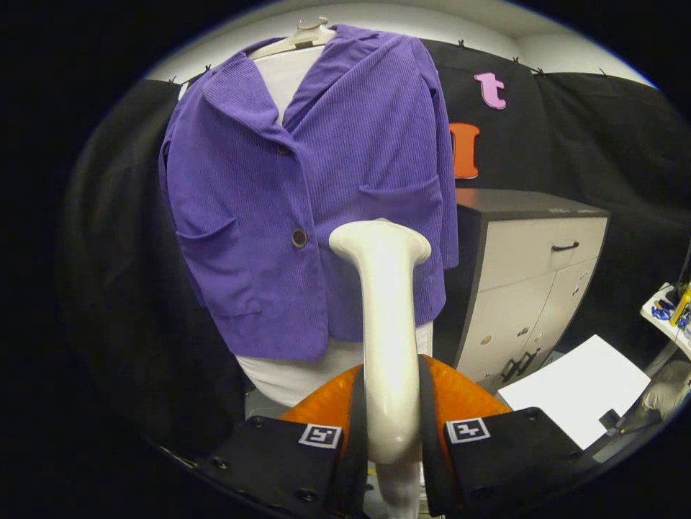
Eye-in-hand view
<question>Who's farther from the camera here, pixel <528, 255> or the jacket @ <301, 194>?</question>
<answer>Pixel <528, 255>.</answer>
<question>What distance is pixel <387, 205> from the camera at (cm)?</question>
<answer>Around 27.9 centimetres.</answer>
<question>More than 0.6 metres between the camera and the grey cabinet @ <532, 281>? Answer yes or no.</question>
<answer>No.</answer>
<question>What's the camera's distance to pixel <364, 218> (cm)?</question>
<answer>Around 28.4 centimetres.</answer>
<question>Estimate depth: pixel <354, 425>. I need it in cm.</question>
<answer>Around 6.8 centimetres.</answer>
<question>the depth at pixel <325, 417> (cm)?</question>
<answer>Around 7.5 centimetres.</answer>
